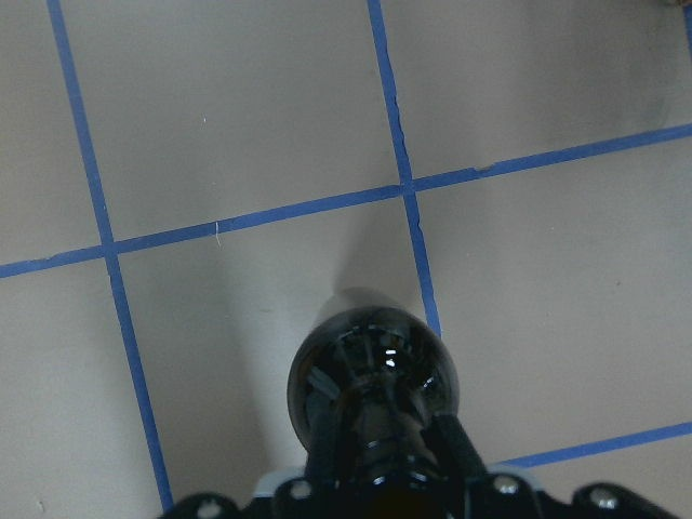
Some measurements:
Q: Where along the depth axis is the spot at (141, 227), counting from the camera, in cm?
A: 39.4 centimetres or so.
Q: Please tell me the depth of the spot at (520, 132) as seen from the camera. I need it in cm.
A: It's roughly 39.1 centimetres from the lens.
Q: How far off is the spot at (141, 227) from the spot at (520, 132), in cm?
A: ~30.7 centimetres
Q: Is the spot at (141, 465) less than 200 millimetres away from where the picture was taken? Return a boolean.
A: False
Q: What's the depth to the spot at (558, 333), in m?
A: Somewhere near 0.402 metres.
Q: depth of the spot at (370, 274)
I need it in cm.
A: Around 39.7 centimetres.
